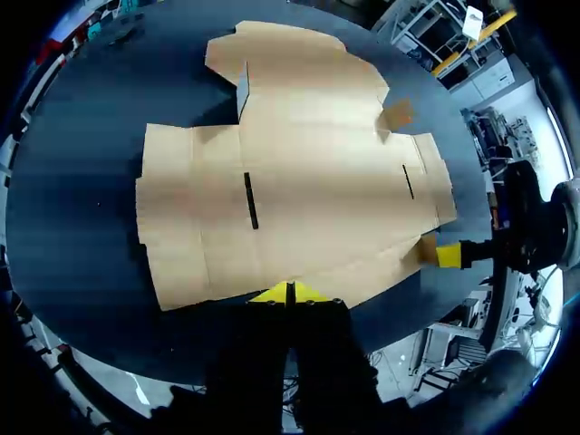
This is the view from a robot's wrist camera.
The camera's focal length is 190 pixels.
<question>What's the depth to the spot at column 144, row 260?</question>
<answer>4.3 inches</answer>
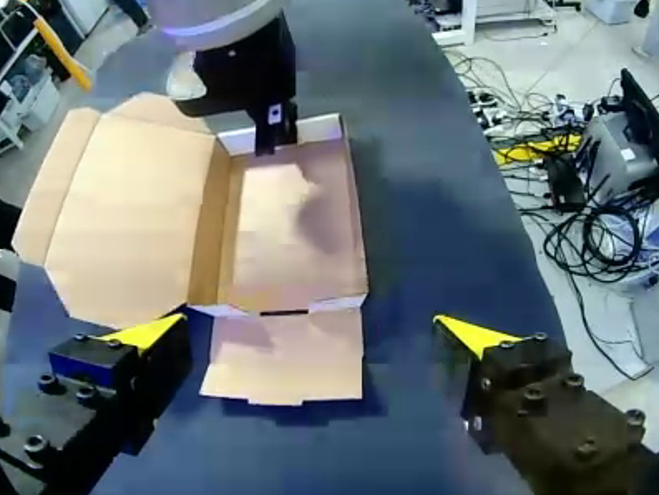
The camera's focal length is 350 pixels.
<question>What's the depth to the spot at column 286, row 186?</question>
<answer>14.1 inches</answer>
